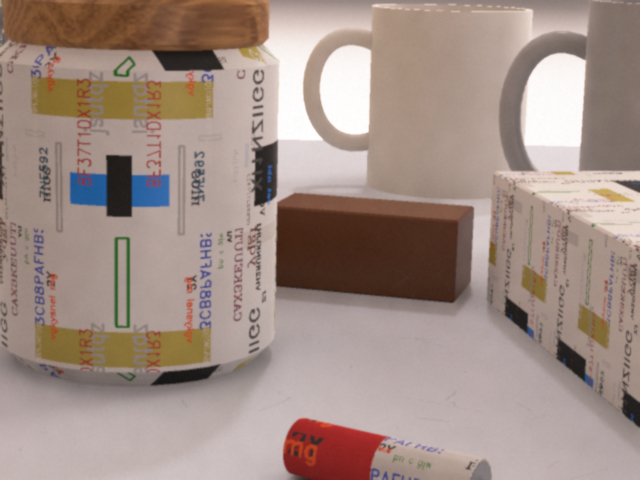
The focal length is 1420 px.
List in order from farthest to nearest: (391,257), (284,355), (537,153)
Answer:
1. (537,153)
2. (391,257)
3. (284,355)

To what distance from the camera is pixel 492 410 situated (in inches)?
16.04

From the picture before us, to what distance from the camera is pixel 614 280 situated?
0.410m

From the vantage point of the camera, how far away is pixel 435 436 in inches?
15.14

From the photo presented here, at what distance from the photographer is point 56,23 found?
1.316 ft

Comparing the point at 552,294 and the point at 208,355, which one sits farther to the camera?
the point at 552,294

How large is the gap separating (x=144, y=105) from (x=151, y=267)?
4.7 centimetres

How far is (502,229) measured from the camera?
1.680 ft

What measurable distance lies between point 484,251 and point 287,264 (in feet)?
0.375

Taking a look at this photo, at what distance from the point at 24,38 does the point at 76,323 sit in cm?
8.4

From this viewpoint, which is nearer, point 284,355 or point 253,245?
point 253,245

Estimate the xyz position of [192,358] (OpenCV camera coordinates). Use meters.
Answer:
(-0.038, 0.035, 0.419)

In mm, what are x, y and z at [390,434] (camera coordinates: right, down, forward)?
(19, 53, 385)

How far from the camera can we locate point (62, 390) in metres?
0.415

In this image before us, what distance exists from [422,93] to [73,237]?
0.362 metres

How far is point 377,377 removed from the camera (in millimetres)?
436

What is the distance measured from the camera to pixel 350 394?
41.9 cm
